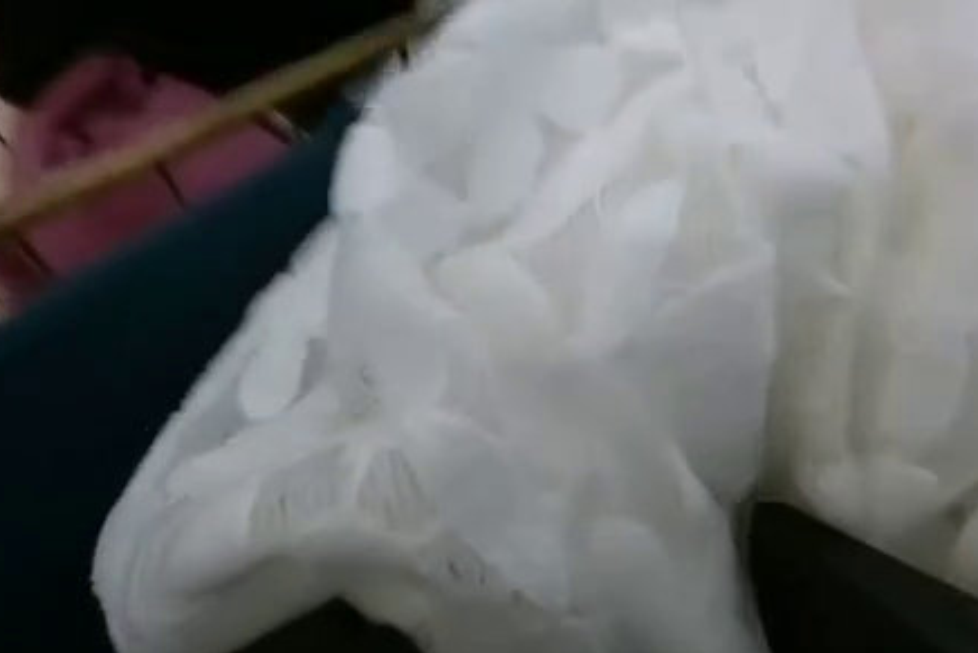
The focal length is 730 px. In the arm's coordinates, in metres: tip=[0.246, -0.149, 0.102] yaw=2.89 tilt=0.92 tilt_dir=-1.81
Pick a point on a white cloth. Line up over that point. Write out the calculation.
White cloth: pixel (723, 270)
Where the gripper would land: (614, 530)
Offset right in the image ≈ 0.010 m
Offset up in the image ≈ 0.014 m
Image right, in the arm's axes = (cos(yaw), sin(yaw)) = (cos(2.89), sin(2.89)) = (-0.969, 0.249)
Image up, in the arm's axes = (-sin(yaw), cos(yaw)) = (-0.249, -0.969)
Move = offset right · image right + offset up · image up = 0.010 · (-0.969, 0.249) + 0.014 · (-0.249, -0.969) = (-0.013, -0.011) m
Target = tip + move = (0.246, -0.149) + (-0.013, -0.011) = (0.233, -0.160) m
Length of the move = √((-0.013)² + (-0.011)²) = 0.017 m
Lined up before the move (within 0.02 m)? 0.017 < 0.02, so yes
